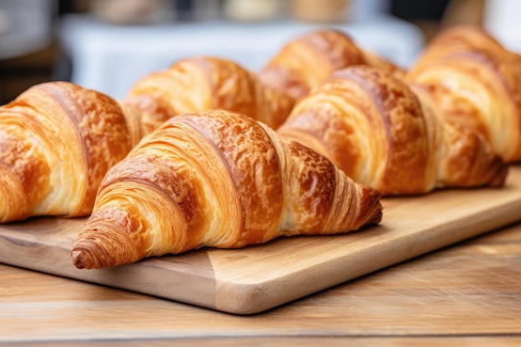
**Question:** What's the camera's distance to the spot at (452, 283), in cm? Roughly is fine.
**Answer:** About 63 centimeters.

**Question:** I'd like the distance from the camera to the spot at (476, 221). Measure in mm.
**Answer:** I'd estimate 686 millimeters.

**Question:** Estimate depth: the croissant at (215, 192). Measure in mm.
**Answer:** The camera is 635 millimeters from the croissant at (215, 192).

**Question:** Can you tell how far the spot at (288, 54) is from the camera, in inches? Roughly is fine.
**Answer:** It's about 32 inches away.

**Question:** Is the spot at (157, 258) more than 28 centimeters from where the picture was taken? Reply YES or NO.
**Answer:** YES

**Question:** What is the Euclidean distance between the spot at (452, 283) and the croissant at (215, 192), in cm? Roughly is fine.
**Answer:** Straight line: 12 centimeters.

